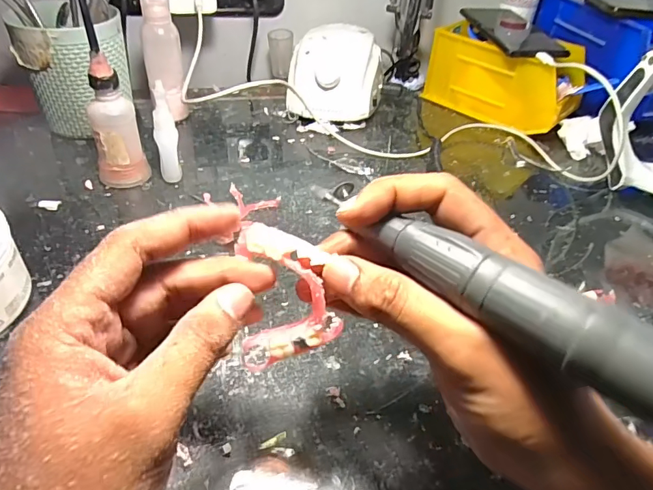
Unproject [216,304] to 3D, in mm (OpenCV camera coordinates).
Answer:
(-45, 24, 188)

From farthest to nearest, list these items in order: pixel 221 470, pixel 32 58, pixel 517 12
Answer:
1. pixel 517 12
2. pixel 32 58
3. pixel 221 470

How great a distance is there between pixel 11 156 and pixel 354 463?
422mm

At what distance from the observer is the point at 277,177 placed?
1.470ft

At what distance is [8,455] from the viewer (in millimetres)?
141

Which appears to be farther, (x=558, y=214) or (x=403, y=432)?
(x=558, y=214)

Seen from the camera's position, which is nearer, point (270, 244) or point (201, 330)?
point (201, 330)

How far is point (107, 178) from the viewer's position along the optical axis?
412mm

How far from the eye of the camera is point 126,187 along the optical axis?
41.4cm

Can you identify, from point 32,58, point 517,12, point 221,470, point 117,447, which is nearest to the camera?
point 117,447

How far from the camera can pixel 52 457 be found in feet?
0.46

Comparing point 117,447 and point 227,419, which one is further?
point 227,419

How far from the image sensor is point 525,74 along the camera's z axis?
0.51 meters

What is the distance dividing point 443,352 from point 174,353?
0.324 feet

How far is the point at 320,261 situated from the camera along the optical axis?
200mm

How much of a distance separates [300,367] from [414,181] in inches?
5.77

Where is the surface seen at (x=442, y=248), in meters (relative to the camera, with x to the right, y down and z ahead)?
(0.046, 0.001, 0.182)

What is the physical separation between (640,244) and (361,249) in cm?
40.0

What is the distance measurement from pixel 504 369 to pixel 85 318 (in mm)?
152

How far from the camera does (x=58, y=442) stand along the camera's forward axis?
14.0 centimetres

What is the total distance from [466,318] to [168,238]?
12.2cm

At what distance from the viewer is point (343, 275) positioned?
196 mm

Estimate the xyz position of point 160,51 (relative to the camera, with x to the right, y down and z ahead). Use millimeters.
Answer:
(-166, -194, 464)
